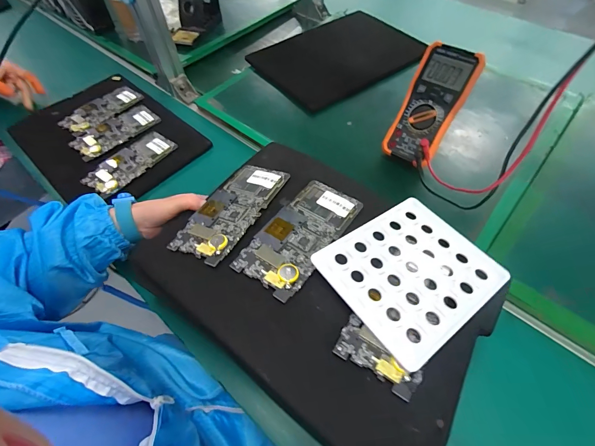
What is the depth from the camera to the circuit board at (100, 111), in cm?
64.3
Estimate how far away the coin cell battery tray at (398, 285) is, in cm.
32.1
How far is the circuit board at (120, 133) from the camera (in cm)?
60.6
